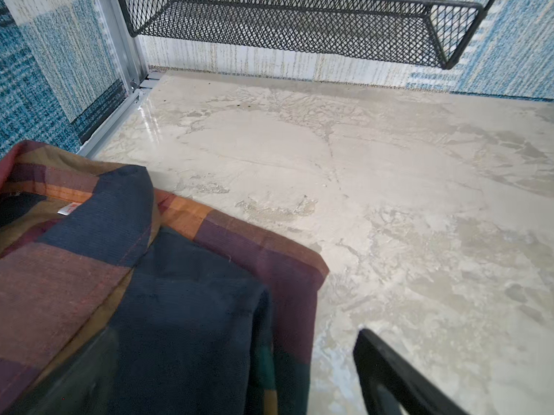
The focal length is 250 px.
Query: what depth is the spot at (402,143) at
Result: approximately 306 millimetres
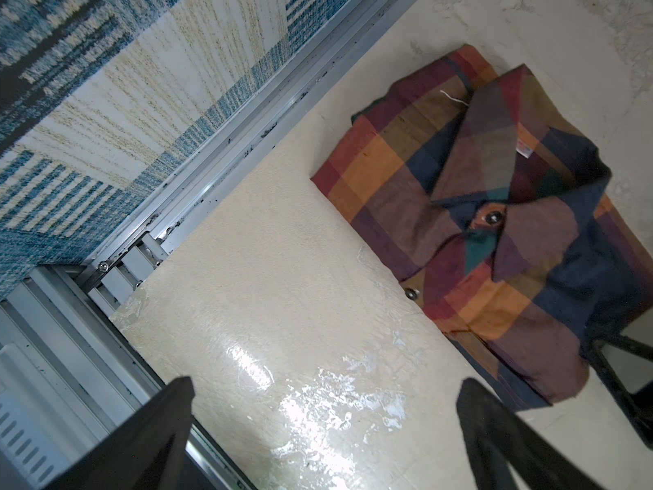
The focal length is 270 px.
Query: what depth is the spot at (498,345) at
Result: approximately 253 millimetres
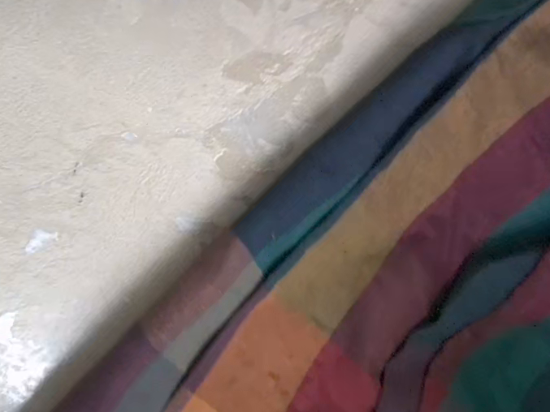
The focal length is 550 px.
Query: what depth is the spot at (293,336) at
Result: approximately 233 millimetres
